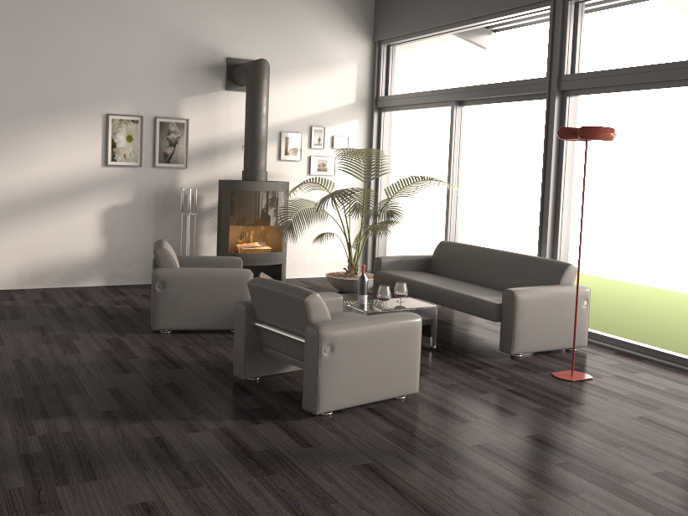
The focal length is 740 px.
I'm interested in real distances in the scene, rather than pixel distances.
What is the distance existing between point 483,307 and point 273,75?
4.35 metres

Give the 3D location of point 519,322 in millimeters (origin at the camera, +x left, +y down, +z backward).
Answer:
(-1367, 501, -5889)

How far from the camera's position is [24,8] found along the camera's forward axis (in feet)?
24.5

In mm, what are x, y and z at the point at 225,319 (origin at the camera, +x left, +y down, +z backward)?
(996, 517, -6259)

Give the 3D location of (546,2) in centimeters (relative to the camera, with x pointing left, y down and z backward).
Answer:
(-190, -240, -692)

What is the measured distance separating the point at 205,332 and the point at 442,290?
2071 mm

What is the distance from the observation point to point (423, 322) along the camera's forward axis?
19.8 ft

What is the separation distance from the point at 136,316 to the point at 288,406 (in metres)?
2.79

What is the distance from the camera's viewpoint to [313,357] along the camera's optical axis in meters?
4.28

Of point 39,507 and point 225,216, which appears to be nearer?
point 39,507

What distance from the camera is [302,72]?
911cm

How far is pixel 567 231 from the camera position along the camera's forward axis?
711 cm

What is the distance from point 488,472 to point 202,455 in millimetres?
1406

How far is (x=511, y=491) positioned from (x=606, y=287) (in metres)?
6.87

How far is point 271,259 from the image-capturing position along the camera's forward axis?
846cm

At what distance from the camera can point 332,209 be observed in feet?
31.4

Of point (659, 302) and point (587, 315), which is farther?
point (659, 302)

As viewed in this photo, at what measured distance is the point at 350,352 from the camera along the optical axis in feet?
14.4

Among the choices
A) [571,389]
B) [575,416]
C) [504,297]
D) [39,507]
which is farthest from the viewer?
[504,297]

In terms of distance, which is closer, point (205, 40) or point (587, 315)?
point (587, 315)

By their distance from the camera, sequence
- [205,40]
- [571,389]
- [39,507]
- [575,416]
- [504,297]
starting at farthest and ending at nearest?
1. [205,40]
2. [504,297]
3. [571,389]
4. [575,416]
5. [39,507]

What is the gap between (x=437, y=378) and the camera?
5.28 meters

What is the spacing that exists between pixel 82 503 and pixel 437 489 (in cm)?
156
